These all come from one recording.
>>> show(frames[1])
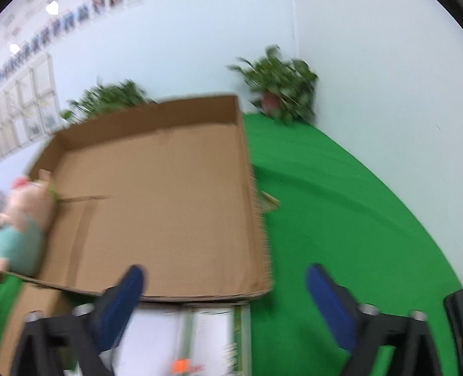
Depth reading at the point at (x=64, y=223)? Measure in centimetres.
25.6
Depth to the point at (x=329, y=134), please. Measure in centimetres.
76.1
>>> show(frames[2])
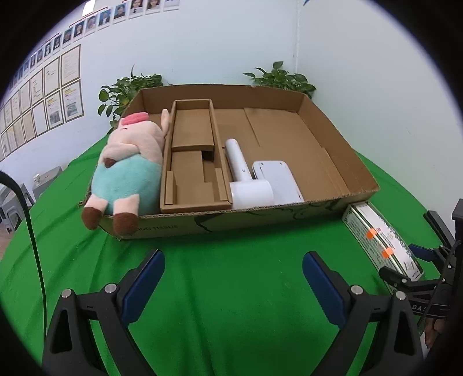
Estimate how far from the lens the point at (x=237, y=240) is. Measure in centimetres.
23.5
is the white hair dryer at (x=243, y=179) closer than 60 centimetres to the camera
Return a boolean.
true
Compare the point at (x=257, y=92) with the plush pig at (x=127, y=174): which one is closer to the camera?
plush pig at (x=127, y=174)
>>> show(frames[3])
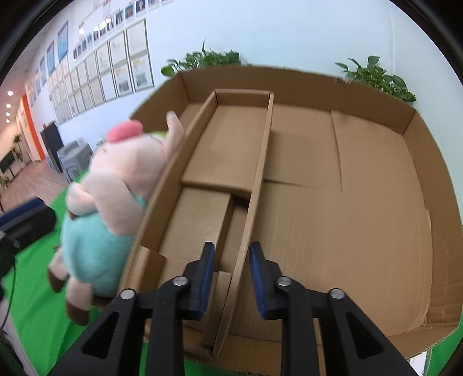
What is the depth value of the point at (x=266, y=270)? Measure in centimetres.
8.5
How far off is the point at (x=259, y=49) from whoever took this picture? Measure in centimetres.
74.5
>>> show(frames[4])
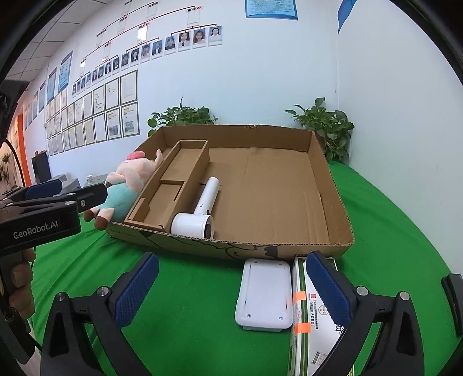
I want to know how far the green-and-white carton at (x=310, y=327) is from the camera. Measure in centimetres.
13.4
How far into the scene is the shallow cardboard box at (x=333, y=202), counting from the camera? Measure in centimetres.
28.4
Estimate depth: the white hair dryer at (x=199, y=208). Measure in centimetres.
30.0
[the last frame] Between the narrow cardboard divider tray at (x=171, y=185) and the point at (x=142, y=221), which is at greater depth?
narrow cardboard divider tray at (x=171, y=185)
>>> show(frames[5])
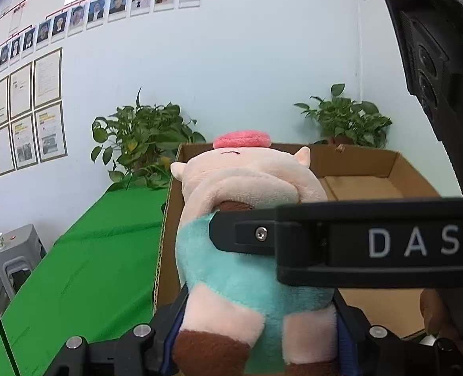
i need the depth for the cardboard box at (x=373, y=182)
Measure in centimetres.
41.6
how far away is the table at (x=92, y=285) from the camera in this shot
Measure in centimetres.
33.9
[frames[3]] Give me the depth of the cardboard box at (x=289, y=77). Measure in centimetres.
22.2
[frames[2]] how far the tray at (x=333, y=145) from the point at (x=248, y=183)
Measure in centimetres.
26.8
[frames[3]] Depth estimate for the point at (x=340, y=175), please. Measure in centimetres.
19.1
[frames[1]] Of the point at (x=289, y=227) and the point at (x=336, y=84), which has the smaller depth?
point at (x=289, y=227)
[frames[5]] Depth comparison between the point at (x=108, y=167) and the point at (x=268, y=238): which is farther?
point at (x=108, y=167)
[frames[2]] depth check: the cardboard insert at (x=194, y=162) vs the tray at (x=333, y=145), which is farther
tray
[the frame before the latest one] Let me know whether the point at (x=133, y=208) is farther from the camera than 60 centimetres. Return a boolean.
false
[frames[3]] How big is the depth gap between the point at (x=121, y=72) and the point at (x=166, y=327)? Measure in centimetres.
100.1
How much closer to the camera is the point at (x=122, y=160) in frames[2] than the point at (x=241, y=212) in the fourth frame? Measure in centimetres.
16.1
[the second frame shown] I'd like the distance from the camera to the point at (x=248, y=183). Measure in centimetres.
23.0
